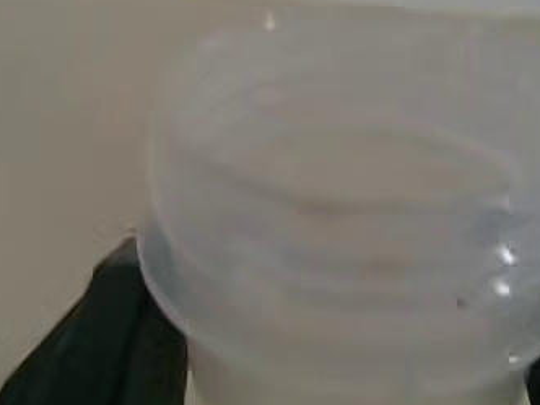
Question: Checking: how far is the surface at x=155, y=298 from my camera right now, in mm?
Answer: 75 millimetres

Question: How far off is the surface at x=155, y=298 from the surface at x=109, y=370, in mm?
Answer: 12 millimetres

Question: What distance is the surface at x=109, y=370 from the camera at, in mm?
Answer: 65 millimetres

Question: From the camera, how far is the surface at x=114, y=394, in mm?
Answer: 63 millimetres

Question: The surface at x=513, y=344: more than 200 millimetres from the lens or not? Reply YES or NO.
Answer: NO

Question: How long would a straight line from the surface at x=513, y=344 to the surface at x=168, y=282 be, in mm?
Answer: 41 millimetres

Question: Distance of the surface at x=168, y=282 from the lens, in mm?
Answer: 80 millimetres

